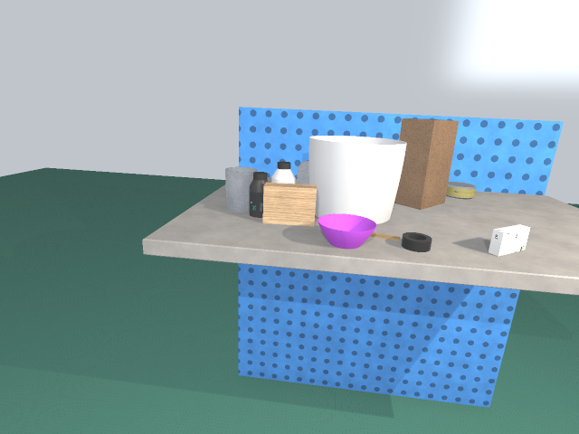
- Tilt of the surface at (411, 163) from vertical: 0°
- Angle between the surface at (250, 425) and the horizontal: 0°
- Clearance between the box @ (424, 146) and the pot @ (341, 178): 69 mm
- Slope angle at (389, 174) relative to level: 86°
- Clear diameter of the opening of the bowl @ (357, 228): 100 mm
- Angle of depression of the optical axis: 17°
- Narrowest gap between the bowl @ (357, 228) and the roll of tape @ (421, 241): 53 mm
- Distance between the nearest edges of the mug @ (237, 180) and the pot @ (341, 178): 102 mm
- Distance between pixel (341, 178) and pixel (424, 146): 272 mm
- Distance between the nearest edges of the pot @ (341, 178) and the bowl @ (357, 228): 56 mm
